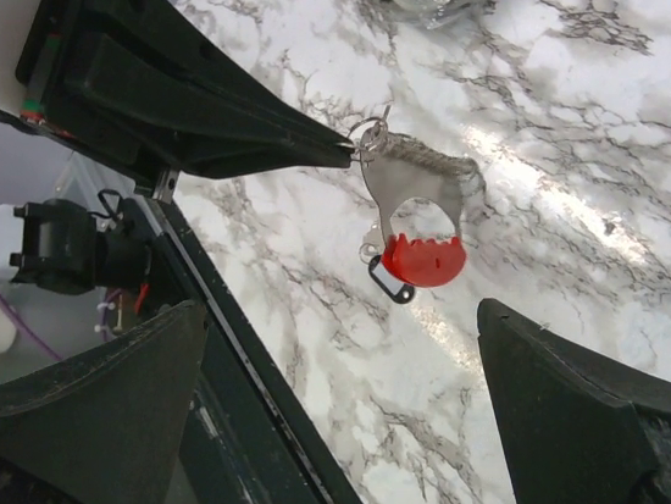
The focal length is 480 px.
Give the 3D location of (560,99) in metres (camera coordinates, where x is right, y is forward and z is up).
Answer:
(0.160, 0.330, 0.108)

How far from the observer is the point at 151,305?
57.0 centimetres

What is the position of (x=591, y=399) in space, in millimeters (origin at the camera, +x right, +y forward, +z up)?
(40, 74, -23)

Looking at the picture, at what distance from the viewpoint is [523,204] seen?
335 mm

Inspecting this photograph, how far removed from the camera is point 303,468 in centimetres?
42.2

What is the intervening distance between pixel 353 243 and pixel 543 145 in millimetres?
172

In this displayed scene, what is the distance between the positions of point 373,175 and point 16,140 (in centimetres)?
67.5

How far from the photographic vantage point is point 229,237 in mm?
516

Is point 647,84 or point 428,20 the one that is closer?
point 647,84

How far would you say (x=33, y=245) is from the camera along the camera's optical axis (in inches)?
18.44

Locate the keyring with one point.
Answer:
(422, 214)

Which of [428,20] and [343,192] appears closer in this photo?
[428,20]

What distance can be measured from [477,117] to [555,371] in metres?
0.314

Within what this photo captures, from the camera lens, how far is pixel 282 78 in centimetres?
50.4

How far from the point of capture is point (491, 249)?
1.131 ft

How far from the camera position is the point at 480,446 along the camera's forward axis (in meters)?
0.329

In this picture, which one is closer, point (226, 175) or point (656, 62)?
point (226, 175)

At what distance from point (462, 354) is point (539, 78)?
21.0cm
